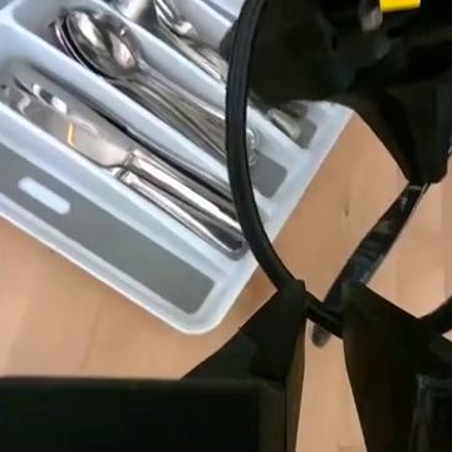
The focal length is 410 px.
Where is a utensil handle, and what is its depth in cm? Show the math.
Position in the image: (229, 244)
Edges: (116, 175), (242, 251)
Apparent span = √((242 - 116)² + (251 - 175)²) = 147 px
Real span ≈ 11.5 cm
Distance from the camera = focal length × real span / apparent span = 410 × 11.5 / 147 = 32.1 cm
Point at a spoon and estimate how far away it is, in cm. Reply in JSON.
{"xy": [101, 35], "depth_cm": 32.0}
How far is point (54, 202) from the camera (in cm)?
31.1
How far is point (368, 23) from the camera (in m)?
0.155
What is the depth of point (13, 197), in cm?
30.5
